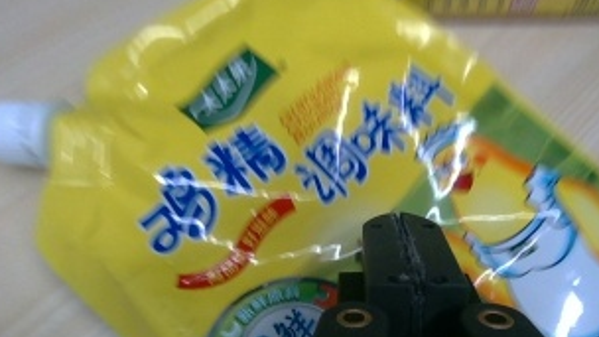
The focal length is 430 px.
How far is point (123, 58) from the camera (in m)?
0.130
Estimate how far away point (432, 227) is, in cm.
9.9
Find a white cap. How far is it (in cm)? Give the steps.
Pixel: (10, 123)
Endpoints: (17, 163), (20, 102)
Size in pixels = sqrt((20 - 17)**2 + (163 - 102)**2) = 61 px
Physical size ~ 2.0 cm
Distance from the camera = focal length * physical size / size in pixels = 430 * 2.0 / 61 = 14.1 cm
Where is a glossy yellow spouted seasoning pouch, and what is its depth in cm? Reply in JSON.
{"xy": [288, 115], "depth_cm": 12.7}
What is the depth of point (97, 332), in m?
0.127
